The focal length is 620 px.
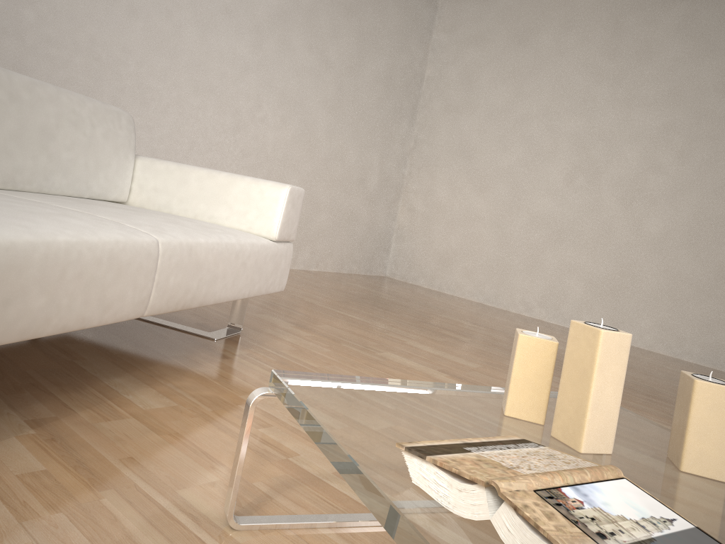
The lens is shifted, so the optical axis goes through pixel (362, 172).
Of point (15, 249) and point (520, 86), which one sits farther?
point (520, 86)

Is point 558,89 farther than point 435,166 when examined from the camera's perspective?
No

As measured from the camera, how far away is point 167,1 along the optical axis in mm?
3737

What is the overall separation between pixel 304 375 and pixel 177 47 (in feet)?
10.4

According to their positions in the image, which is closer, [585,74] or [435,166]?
[585,74]

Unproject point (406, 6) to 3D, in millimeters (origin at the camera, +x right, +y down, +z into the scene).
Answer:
(390, -1470, 5468)

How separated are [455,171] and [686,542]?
485 cm

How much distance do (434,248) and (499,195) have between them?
0.75m

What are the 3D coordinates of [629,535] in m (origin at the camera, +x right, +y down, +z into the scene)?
(0.25, 0.33, 0.57)

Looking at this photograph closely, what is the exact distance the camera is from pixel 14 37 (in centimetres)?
313

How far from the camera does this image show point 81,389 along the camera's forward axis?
1.45m

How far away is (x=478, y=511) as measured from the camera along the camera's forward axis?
0.60 metres

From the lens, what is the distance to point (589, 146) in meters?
4.68

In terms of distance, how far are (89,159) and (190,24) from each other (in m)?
2.01

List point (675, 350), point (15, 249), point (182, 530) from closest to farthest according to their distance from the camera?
1. point (182, 530)
2. point (15, 249)
3. point (675, 350)

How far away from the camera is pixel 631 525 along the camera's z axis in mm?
590

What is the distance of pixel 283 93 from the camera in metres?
4.50

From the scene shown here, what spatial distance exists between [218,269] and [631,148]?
3639 millimetres

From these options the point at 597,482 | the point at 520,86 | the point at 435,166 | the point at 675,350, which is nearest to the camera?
the point at 597,482

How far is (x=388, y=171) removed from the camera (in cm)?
553

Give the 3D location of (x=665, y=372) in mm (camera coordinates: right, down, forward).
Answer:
(1668, 1096, 3408)

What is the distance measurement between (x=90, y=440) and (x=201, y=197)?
1119mm

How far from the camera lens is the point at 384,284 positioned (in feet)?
16.4
